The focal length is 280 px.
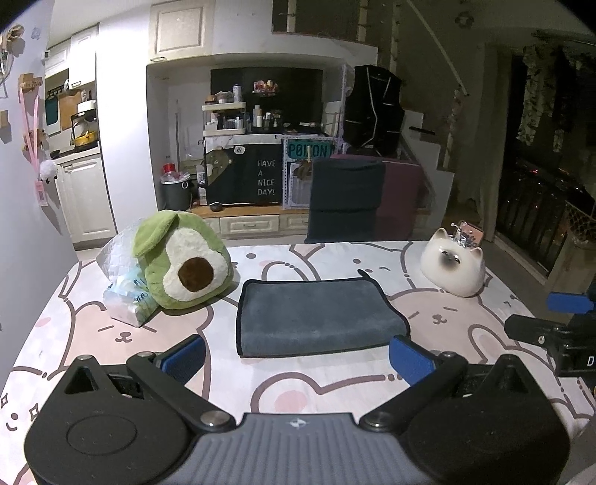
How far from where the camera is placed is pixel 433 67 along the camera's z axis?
163.6 centimetres

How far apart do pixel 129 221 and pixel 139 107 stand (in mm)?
936

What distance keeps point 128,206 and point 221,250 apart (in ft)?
6.266

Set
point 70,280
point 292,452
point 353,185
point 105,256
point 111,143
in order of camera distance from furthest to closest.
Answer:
point 111,143 → point 353,185 → point 70,280 → point 105,256 → point 292,452

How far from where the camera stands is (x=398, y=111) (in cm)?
177.0

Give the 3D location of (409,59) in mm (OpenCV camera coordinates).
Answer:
(892, -1690, 1590)

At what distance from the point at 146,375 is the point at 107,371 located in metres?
0.023

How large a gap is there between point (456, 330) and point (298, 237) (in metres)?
1.882

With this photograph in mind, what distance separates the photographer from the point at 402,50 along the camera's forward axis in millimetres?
1542

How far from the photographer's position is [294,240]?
7.442 ft

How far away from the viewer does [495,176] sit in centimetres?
228.2

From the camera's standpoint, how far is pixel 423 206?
2.361 meters

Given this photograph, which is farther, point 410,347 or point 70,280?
point 70,280

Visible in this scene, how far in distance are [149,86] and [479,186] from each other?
10.898 ft

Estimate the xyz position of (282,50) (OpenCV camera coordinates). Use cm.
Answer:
(-10.0, -151.7, 145.4)

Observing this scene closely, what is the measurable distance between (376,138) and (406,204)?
571 mm

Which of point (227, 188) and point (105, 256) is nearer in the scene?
point (105, 256)

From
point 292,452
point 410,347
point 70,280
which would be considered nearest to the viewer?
point 292,452

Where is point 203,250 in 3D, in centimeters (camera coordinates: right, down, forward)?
(-17.6, -4.1, 50.1)

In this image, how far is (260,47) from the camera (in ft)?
4.657

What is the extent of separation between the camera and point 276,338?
432mm

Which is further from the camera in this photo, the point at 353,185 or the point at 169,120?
the point at 169,120

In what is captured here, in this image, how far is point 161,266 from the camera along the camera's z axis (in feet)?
1.507
